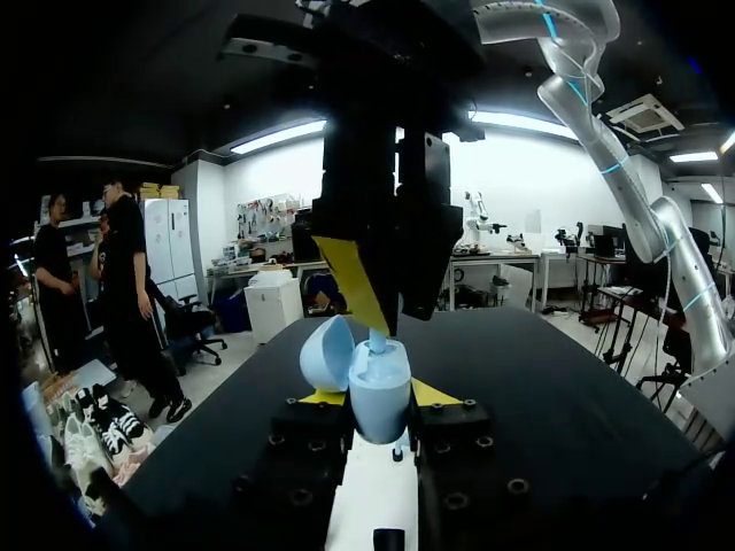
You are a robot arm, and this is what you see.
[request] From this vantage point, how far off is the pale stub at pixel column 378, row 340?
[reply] 9.5 centimeters or so.
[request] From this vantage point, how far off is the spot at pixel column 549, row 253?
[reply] 230.3 centimeters or so.
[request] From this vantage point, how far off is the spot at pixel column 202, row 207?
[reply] 266.7 centimeters or so.
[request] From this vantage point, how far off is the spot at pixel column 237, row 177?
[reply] 307.7 centimeters or so.
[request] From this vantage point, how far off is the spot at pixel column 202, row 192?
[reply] 262.8 centimeters or so.
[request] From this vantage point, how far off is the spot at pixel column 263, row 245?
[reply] 317.5 centimeters or so.
